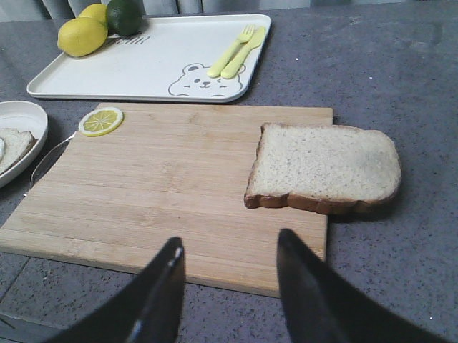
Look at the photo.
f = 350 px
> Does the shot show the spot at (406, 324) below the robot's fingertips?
yes
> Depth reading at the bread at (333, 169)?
335 millimetres
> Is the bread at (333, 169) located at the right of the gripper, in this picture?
yes
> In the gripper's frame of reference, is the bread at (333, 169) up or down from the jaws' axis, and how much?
52 millimetres down
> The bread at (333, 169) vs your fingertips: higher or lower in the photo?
higher
